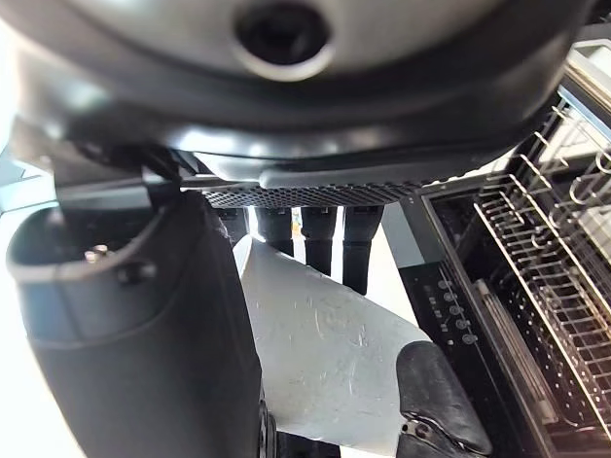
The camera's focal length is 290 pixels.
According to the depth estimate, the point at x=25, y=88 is 4 cm from the camera.
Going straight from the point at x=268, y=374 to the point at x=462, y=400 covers 7 cm.
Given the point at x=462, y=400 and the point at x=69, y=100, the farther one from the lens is the point at x=462, y=400.
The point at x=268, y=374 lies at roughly 11 cm from the camera.
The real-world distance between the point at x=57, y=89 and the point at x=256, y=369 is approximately 7 cm.
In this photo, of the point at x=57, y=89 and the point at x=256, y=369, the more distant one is the point at x=256, y=369.
